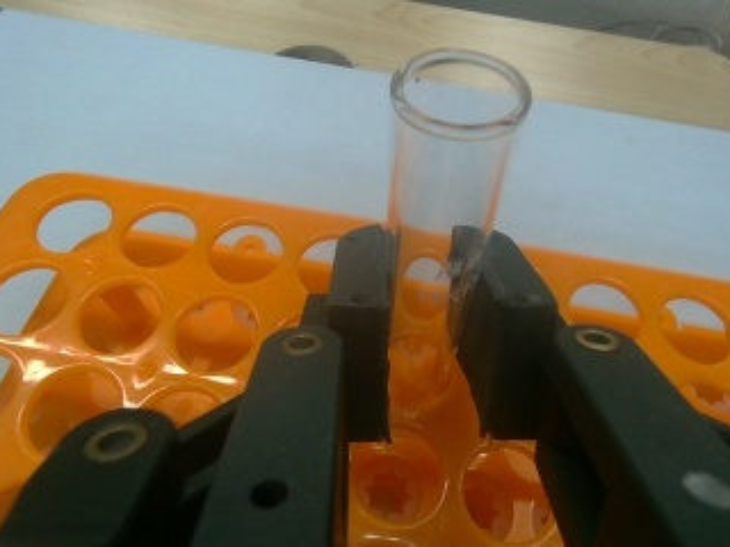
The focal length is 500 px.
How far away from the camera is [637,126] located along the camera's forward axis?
0.225 metres

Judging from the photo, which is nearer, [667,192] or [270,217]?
[270,217]

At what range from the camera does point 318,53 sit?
0.278 m

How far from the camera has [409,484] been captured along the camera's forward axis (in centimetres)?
8.8

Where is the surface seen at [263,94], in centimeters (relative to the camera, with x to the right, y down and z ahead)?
(-4.6, -8.2, 22.8)

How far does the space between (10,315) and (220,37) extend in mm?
190

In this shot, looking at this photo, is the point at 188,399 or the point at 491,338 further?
the point at 188,399

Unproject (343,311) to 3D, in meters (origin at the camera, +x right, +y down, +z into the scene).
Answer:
(-0.003, 0.006, 0.075)

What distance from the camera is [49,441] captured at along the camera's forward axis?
10.4 cm

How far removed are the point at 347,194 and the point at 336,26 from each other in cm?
14.9

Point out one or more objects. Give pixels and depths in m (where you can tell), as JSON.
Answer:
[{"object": "orange rack", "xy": [131, 331], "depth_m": 0.121}, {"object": "clear glass test tube", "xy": [457, 147]}]

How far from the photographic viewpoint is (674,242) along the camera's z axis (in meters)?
0.189

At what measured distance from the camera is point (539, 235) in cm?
18.9

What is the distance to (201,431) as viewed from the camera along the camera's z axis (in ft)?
0.215

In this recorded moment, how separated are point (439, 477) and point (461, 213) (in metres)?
0.049

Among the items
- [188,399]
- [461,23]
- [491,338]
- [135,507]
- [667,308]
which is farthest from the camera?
[461,23]

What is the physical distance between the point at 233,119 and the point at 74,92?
74 millimetres

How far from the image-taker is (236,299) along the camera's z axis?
118mm
